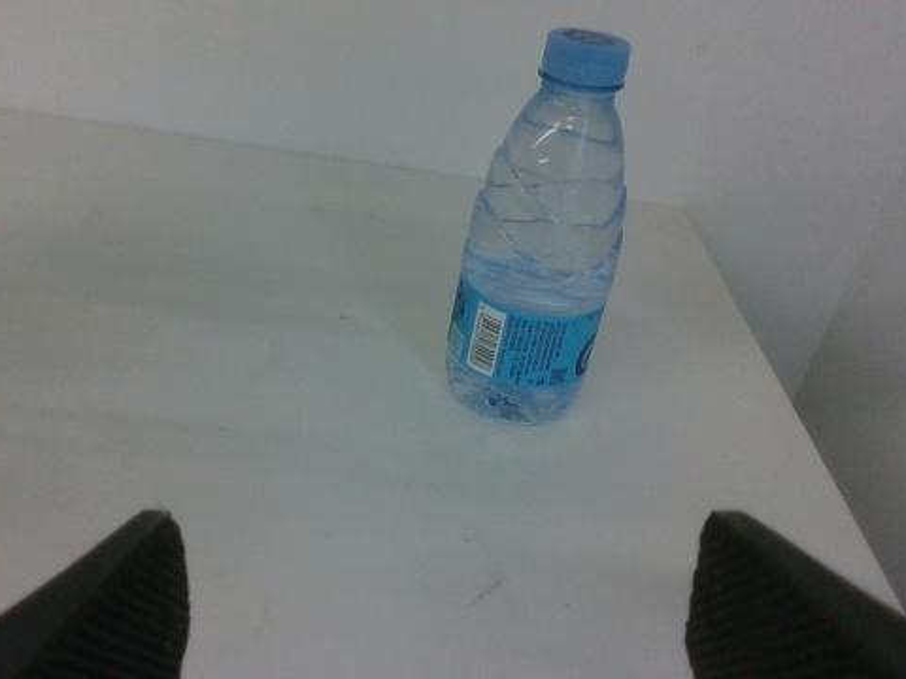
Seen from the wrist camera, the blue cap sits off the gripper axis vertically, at 5.9 centimeters up.
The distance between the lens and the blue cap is 30.6 centimeters.
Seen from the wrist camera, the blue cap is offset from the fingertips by 5.9 centimeters right.
